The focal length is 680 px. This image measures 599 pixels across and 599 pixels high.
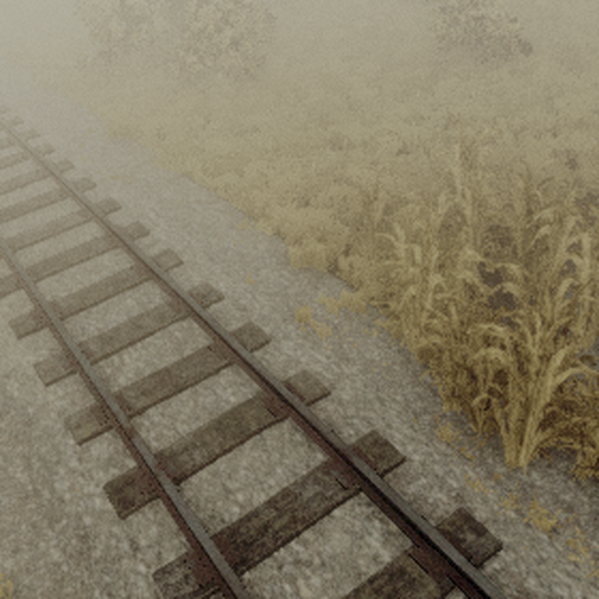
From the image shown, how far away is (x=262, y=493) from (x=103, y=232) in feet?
17.4

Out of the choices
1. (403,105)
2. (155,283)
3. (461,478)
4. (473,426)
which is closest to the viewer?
(461,478)

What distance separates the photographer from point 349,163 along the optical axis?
11855mm

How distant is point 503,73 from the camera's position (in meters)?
15.0

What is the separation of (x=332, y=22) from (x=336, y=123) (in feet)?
23.0

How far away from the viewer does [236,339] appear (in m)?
8.39

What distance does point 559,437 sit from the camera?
22.9ft

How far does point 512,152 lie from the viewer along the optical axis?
39.4 ft

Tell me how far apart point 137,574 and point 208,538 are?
27.1 inches

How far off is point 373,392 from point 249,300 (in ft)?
6.75

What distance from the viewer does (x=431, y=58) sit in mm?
15955

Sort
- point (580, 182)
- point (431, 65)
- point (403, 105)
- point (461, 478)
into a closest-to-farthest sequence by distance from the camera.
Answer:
1. point (461, 478)
2. point (580, 182)
3. point (403, 105)
4. point (431, 65)

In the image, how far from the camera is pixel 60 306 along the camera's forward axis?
29.5ft

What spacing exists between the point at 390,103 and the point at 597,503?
33.1 ft

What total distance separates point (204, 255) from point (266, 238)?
107 cm

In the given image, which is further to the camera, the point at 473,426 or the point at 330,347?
the point at 330,347

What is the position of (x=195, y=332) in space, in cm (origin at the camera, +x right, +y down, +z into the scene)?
(-131, 37, 860)

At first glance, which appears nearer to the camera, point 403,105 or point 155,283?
point 155,283

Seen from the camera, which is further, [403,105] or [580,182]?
[403,105]

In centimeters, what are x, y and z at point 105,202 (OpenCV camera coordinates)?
(-326, -163, 1111)

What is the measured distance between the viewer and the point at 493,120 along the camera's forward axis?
13.9m

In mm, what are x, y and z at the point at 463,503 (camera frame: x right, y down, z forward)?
(1336, 1677, 6800)

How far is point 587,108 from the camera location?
44.6 ft
